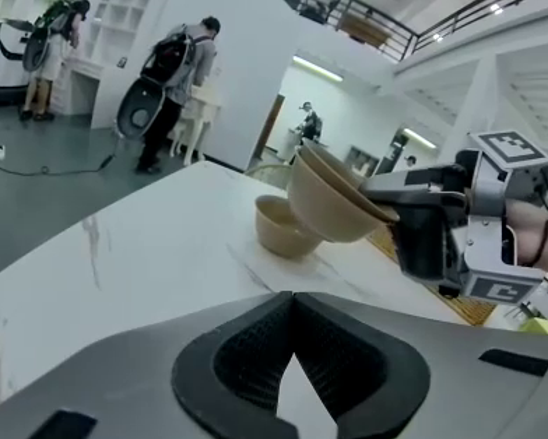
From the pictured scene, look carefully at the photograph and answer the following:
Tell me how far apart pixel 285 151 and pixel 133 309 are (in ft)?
16.30

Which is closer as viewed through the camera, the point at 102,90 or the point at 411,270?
the point at 411,270

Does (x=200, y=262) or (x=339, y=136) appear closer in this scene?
(x=200, y=262)

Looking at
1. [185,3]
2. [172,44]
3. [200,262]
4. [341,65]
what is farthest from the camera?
[341,65]

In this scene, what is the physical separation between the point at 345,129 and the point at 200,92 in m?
3.75

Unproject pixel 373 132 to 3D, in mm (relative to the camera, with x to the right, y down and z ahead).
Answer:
(2507, -2152, 4660)

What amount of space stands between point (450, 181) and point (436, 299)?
27.7 centimetres

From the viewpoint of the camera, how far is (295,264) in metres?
0.28

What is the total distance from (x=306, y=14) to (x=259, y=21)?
7.080 ft

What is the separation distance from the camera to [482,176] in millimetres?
122

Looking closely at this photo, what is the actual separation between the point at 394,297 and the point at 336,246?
0.13 meters

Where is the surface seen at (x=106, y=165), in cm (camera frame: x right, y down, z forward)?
(-147.4, -42.5, 156.6)

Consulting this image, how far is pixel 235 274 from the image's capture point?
0.734 ft

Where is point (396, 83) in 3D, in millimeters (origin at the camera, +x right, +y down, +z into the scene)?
(2292, -2509, 3081)

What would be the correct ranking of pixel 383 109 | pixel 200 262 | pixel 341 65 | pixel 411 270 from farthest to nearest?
pixel 383 109 > pixel 341 65 > pixel 200 262 > pixel 411 270

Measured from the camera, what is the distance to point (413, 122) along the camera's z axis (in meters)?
4.27

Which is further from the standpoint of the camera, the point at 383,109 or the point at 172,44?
the point at 383,109

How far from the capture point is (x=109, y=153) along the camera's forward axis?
175.0 centimetres

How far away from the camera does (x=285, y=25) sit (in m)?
1.89

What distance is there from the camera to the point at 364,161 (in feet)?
15.93

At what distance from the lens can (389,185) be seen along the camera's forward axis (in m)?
0.19

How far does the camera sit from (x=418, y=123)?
4.28 metres

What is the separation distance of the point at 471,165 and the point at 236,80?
8.761 feet
